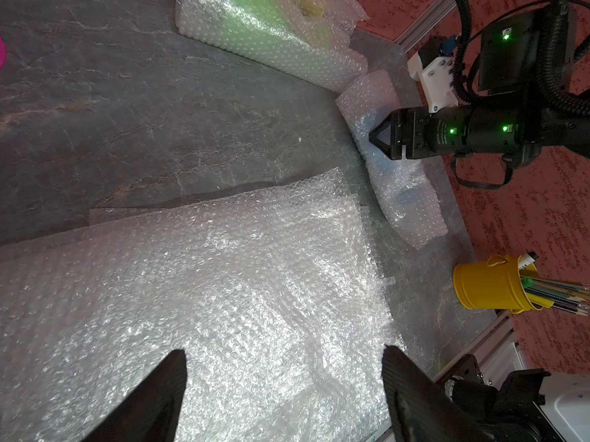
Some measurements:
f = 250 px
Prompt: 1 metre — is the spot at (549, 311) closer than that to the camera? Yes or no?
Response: yes

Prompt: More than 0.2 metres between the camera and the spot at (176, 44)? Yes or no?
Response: yes

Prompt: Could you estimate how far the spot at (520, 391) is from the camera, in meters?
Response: 0.348

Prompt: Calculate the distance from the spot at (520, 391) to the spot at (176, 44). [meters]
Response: 0.649

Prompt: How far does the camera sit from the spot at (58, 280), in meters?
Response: 0.204

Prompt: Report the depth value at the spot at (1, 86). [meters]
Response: 0.229

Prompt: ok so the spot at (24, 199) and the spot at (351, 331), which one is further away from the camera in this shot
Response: spot at (351, 331)

